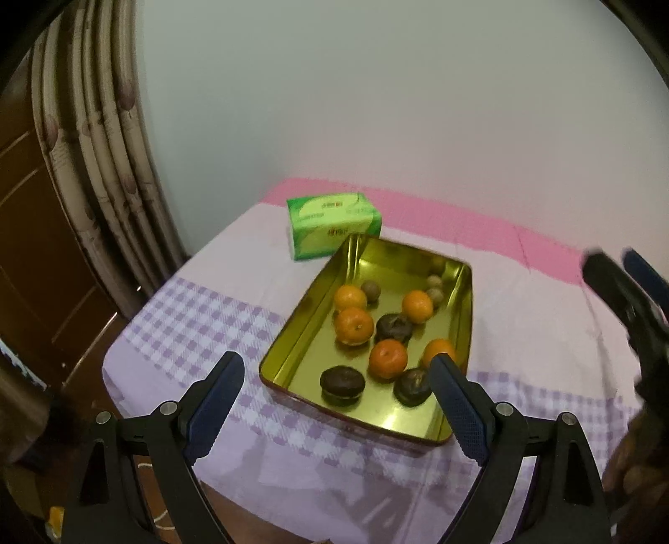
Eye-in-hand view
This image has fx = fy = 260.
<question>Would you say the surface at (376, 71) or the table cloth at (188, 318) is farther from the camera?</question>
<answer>the surface at (376, 71)</answer>
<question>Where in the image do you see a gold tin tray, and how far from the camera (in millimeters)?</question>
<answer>(293, 335), 259 mm</answer>
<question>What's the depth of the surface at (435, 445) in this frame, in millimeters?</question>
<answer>~162 mm</answer>
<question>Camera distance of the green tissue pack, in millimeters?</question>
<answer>~357 mm</answer>
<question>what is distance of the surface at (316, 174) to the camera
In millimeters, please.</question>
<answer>~603 mm</answer>
